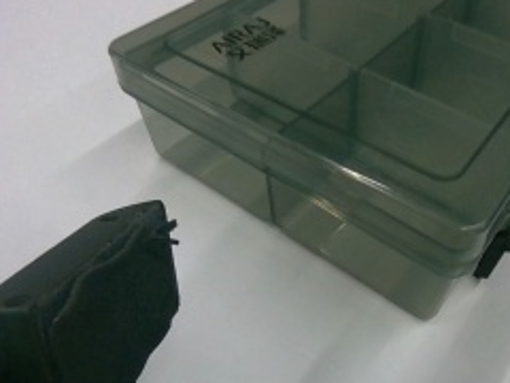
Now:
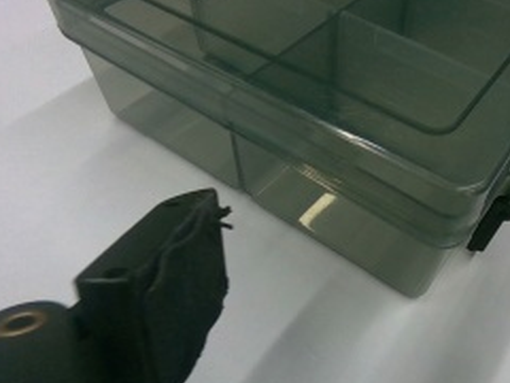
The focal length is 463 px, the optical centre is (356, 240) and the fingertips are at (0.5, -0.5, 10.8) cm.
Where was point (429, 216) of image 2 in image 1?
[437, 250]
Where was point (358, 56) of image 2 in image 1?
[375, 109]
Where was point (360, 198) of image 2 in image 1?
[376, 233]
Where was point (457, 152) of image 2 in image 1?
[462, 196]
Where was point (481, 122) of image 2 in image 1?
[482, 169]
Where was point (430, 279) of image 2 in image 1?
[440, 304]
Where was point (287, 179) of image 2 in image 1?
[312, 214]
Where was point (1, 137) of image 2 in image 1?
[63, 174]
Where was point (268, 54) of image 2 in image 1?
[299, 109]
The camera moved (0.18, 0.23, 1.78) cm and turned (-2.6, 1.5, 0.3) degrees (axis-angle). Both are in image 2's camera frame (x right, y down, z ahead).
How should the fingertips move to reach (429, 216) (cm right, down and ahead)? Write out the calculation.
Match in image 1: (437, 250)
Lens distortion: small
Without the rotation = (437, 250) rotated by (2.6, -1.5, -0.3) degrees = (425, 229)
Shift in y = 229 - 216 = 13 px
Pixels from centre = 229 - 240 = -11 px
Depth = (focal length * move down - pixels from centre * move ahead) / shift = (463 * 0.23 - (-11) * 1.78) / 13 = (106.49 - (-19.58)) / 13 = 126.07 / 13 = 9.7 cm
Right of the camera = (x - centre x) * depth / focal length = (429 - 356) * 9.7 / 463 = 1.5 cm
Down from the camera = (y - centre y) * depth / focal length = (216 - 240) * 9.7 / 463 = -0.5 cm
Offset = (right, down, depth) - fingertips = (1.5, -0.5, 9.7) - (0.5, -0.5, 10.8) = (1.0, 0.0, -1.1) cm
Between the fingers? yes
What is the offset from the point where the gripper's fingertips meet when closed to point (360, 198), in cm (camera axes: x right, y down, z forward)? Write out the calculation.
Match in image 1: (376, 233)
Lens distortion: small
Without the rotation = (376, 233) rotated by (2.6, -1.5, -0.3) degrees = (364, 212)
Shift in y = 212 - 198 = 14 px
Pixels from centre = 212 - 240 = -28 px
Depth = (focal length * move down - pixels from centre * move ahead) / shift = (463 * 0.23 - (-28) * 1.78) / 14 = (106.49 - (-49.84)) / 14 = 156.33 / 14 = 11.2 cm
Right of the camera = (x - centre x) * depth / focal length = (360 - 356) * 11.2 / 463 = 0.1 cm
Down from the camera = (y - centre y) * depth / focal length = (198 - 240) * 11.2 / 463 = -1.0 cm
Offset = (right, down, depth) - fingertips = (0.1, -1.0, 11.2) - (0.5, -0.5, 10.8) = (-0.4, -0.5, 0.4) cm
Between the fingers? yes
